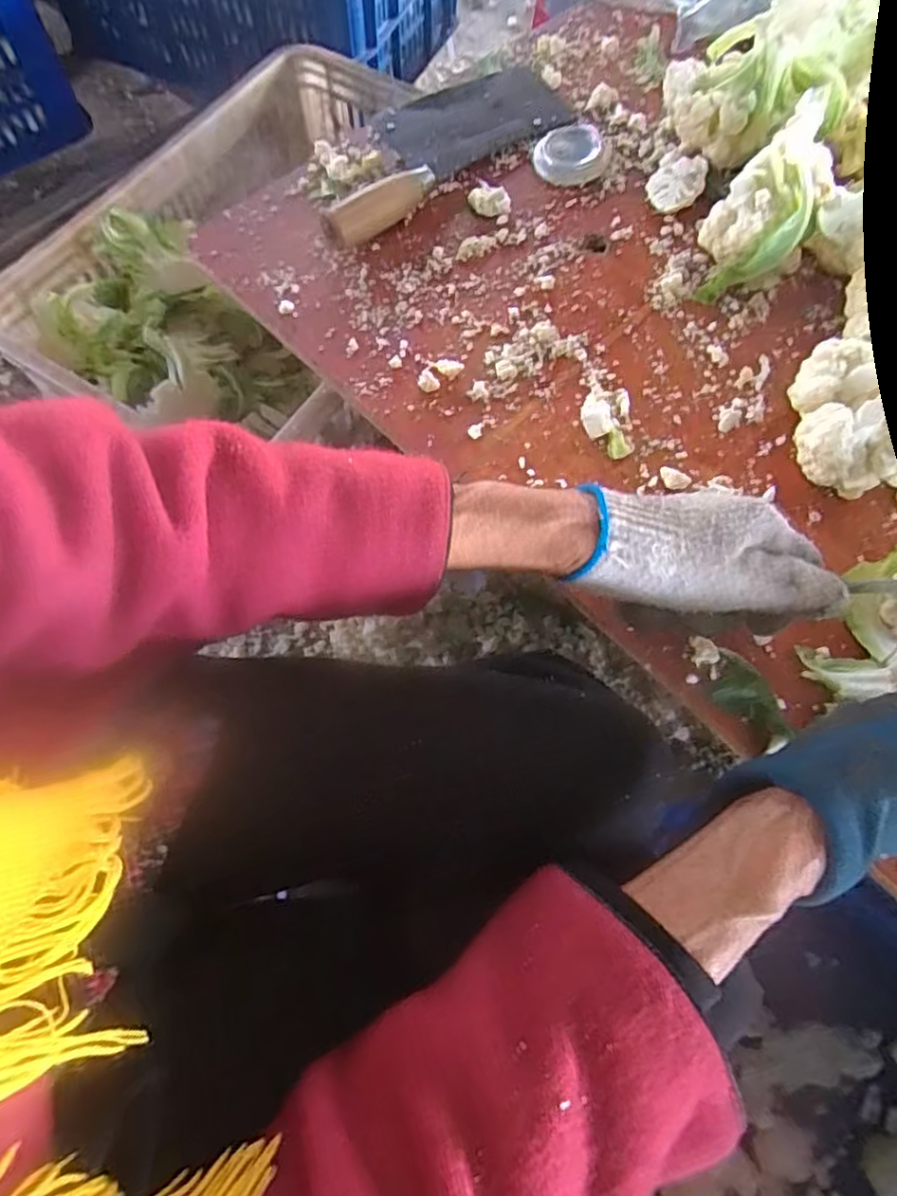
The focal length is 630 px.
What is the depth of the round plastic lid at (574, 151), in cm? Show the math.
Edge pixels: (531, 155), (607, 155)
True size across the line of sight ≈ 6.3 cm
Size in pixels = 607 − 531 = 76 px
Distance from the camera = focal length × true size / size in pixels = 630 × 6.3 / 76 = 52.2 cm
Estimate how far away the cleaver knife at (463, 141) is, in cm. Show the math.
Edge pixels: (323, 217), (547, 84)
True size across the line of sight ≈ 21.3 cm
Size in pixels = √((547 − 323)² + (217 − 84)²) = 261 px
Distance from the camera = focal length × true size / size in pixels = 630 × 21.3 / 261 = 51.4 cm
